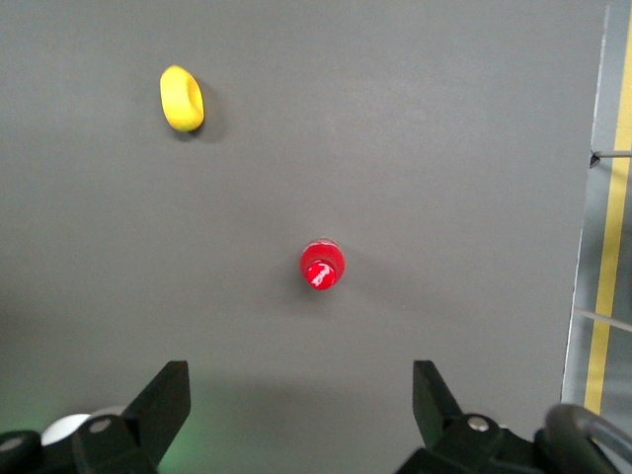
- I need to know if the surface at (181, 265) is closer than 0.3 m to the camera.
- No.
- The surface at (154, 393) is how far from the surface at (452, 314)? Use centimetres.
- Around 49.6 cm.
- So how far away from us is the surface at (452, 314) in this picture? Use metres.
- Around 0.546 m.
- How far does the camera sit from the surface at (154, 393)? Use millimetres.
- Around 117 mm.
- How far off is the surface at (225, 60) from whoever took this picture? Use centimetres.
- Around 52.3 cm.
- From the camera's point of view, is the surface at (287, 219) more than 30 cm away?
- Yes.
